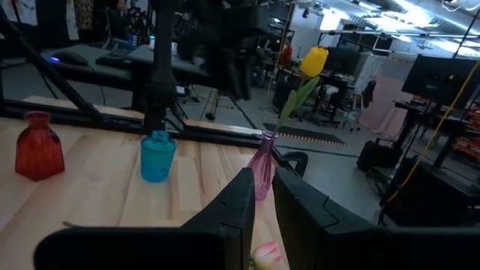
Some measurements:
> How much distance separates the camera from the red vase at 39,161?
about 40.5 cm
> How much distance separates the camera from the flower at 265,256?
about 38.4 cm
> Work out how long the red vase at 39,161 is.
about 11.6 cm
